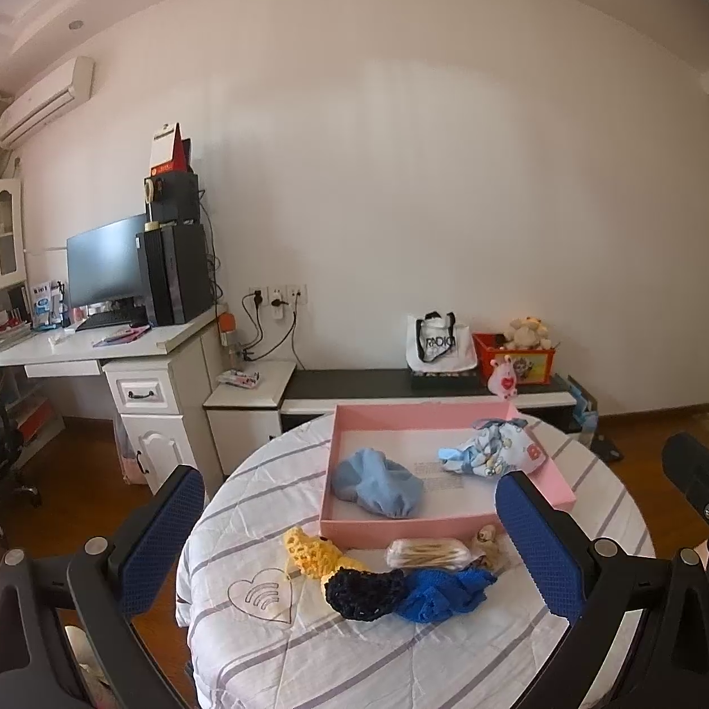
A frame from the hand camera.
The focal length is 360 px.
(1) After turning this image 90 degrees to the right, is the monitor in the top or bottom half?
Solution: top
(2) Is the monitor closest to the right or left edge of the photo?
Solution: left
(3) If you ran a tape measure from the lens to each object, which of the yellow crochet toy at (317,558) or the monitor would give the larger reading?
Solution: the monitor
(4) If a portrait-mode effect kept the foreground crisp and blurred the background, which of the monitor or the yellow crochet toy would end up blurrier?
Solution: the monitor
